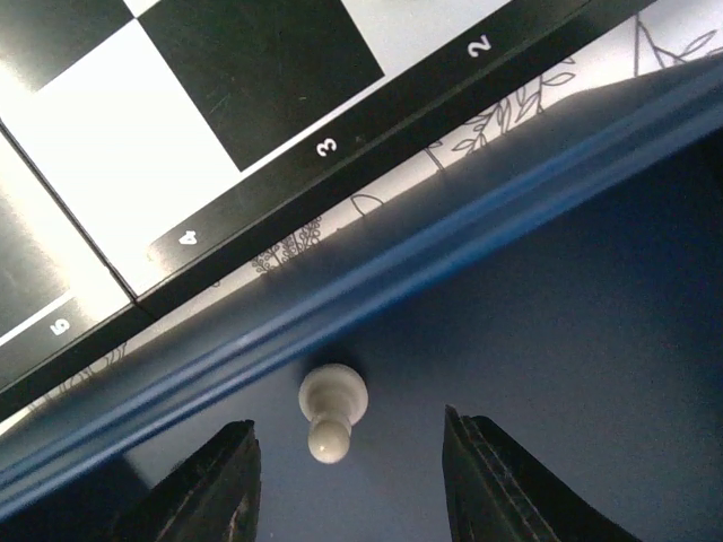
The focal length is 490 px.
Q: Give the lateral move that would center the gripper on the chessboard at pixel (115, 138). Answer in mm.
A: 46 millimeters to the left
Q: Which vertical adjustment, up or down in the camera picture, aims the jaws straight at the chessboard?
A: up
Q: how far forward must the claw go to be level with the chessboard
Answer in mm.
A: 19 millimeters
